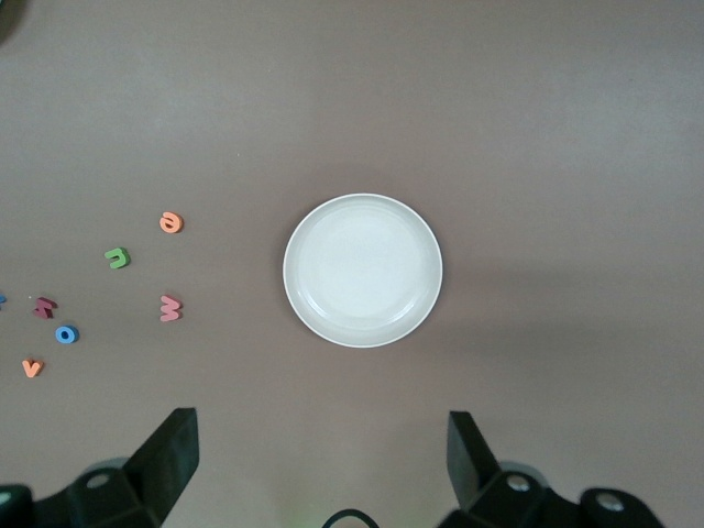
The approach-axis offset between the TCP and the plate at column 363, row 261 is 390mm.
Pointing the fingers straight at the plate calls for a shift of 26mm to the right and 21mm up.
